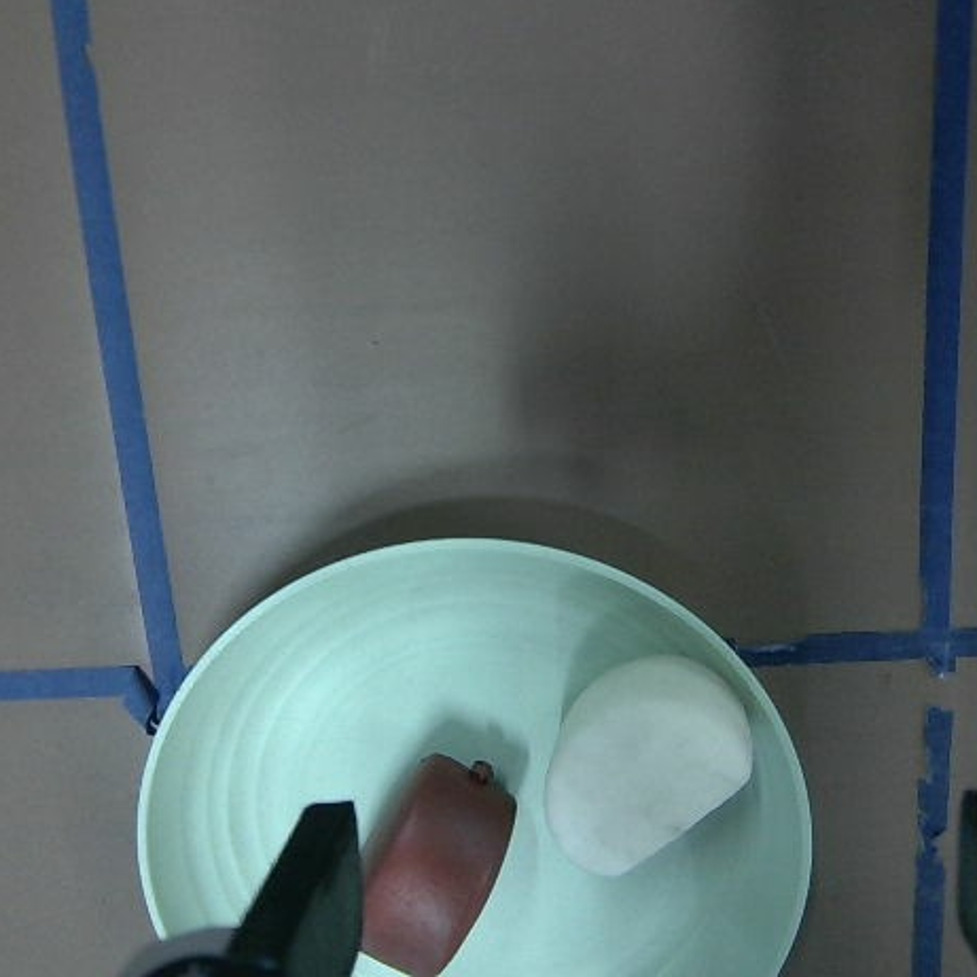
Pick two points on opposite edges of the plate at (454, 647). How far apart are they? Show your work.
True size: about 18.8 cm
Opposite edges: (149, 757), (795, 757)
Size in the image = 795 - 149 = 646 px
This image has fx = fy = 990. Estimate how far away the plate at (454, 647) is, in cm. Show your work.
Depth = focal length * true size / size in the image = 990 * 18.8 / 646 = 28.8 cm
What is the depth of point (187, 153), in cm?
27.3
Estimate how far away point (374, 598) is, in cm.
29.2
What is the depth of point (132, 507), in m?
0.300
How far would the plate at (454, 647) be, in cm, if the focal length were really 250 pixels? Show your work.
Depth = focal length * true size / size in the image = 250 * 18.8 / 646 = 7.3 cm
